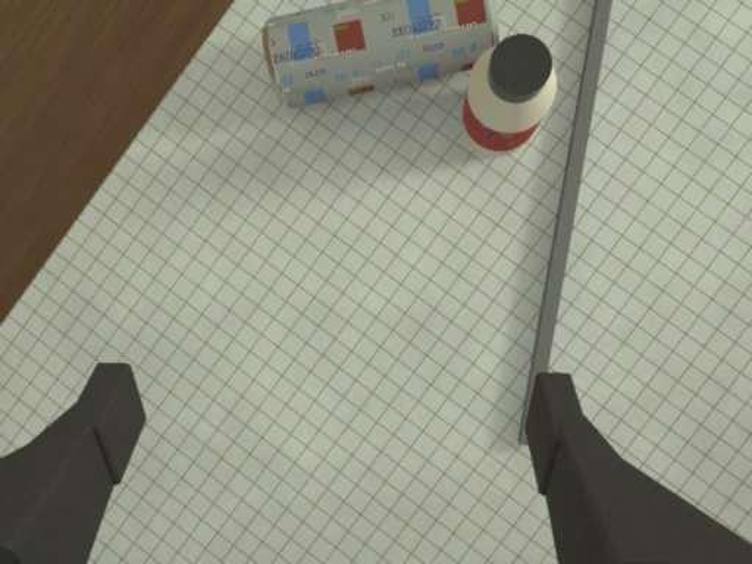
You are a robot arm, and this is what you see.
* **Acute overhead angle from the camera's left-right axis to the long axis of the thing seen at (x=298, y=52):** 11 degrees
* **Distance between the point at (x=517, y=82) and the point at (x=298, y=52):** 13.0 cm
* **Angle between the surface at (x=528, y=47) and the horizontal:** 0 degrees
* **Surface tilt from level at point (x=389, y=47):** 31 degrees
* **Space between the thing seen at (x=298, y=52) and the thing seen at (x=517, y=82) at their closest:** 0.5 cm
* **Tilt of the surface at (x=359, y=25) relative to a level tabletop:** 3 degrees
